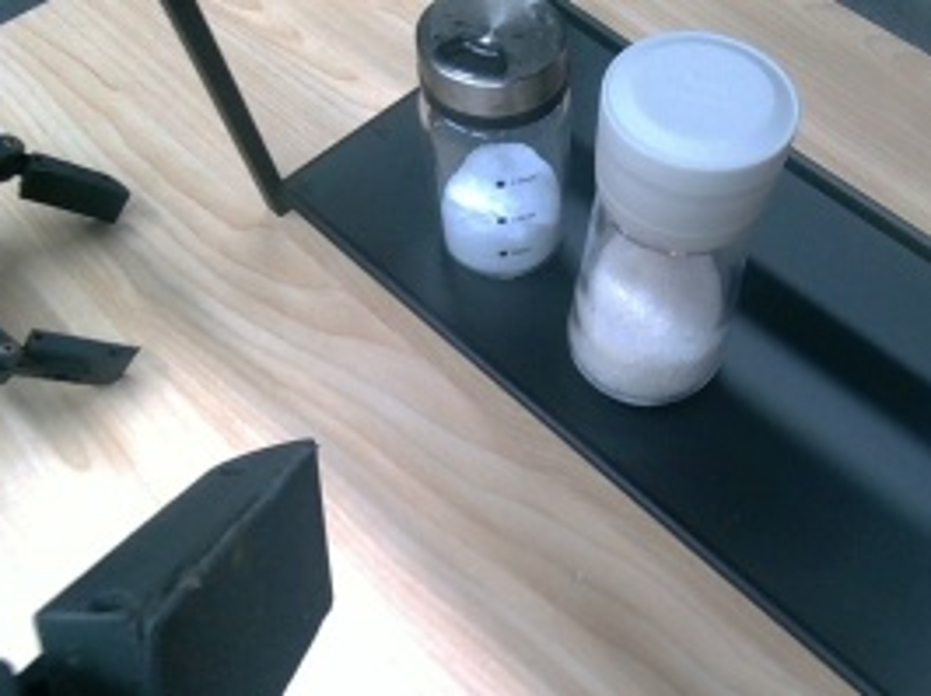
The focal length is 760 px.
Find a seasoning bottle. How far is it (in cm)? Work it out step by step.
Location: (491, 43)
Edge pixels: (432, 141), (568, 135)
Size in the image = √((568 − 432)² + (141 − 135)²) = 136 px
Actual size ≈ 5.5 cm
Depth = focal length × actual size / size in the image = 760 × 5.5 / 136 = 30.7 cm
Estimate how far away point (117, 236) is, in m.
0.385
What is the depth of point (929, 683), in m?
0.292
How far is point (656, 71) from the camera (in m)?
0.228
